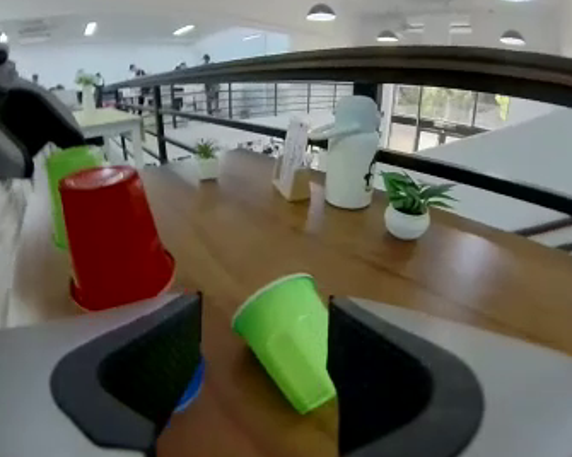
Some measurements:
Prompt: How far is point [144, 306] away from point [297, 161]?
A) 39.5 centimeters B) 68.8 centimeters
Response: A)

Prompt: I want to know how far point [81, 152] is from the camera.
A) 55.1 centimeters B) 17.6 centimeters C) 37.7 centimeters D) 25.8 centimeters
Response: B)

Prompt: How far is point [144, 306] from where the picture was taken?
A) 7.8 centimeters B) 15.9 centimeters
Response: A)

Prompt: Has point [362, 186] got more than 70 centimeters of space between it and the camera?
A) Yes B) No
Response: B)

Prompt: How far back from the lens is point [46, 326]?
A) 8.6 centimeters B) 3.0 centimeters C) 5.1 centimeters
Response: C)

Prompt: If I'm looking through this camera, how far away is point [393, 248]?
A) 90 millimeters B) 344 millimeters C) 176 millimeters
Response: B)

